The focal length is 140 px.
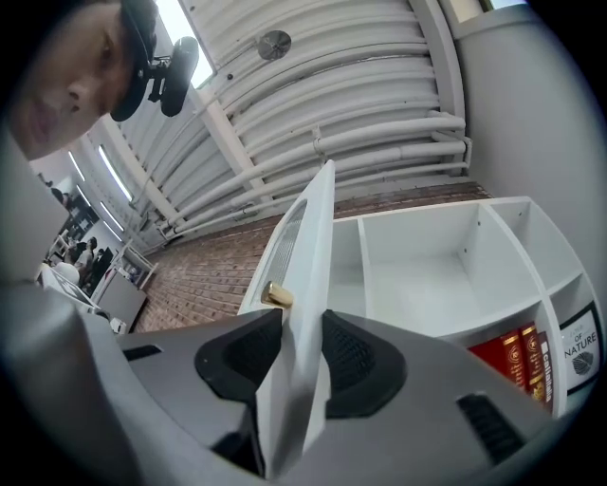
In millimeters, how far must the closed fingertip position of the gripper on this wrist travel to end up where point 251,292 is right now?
260

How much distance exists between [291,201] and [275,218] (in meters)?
0.22

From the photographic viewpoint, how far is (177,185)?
1670 mm

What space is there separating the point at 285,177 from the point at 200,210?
1.31m

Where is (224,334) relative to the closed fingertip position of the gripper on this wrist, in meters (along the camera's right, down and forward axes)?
(-0.029, -0.011, -0.053)

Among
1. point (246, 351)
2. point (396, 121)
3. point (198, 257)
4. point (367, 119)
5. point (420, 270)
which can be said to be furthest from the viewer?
point (198, 257)

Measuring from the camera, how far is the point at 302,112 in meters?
0.94

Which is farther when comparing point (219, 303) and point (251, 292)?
point (219, 303)

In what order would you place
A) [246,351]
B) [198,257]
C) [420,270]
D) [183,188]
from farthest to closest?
1. [183,188]
2. [198,257]
3. [420,270]
4. [246,351]

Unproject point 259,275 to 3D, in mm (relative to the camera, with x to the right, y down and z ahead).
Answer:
(-117, 91, 363)

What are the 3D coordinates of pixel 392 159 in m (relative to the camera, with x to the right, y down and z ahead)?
(0.550, -0.506, 0.737)

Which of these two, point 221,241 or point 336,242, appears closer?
point 336,242

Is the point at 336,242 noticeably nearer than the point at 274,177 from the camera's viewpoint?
Yes

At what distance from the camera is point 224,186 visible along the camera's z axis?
1122mm

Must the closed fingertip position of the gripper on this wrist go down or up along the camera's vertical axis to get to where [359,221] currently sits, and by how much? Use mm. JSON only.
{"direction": "up", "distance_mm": 110}

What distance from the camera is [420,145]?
0.64 metres

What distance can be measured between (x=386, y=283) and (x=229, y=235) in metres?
1.44

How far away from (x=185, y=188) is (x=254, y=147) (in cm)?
136.7

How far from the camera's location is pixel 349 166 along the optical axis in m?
0.83

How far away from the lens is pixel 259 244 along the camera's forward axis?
3.536 feet

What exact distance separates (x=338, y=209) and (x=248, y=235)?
81.5cm

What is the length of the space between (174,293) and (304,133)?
1943 mm

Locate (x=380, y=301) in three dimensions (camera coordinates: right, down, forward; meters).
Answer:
(0.267, 0.208, 0.439)

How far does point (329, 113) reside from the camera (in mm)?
905

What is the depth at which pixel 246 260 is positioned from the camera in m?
1.00

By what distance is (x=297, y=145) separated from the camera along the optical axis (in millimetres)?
1158

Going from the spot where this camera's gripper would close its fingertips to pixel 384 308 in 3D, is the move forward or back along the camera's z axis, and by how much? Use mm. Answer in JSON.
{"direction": "forward", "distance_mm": 312}
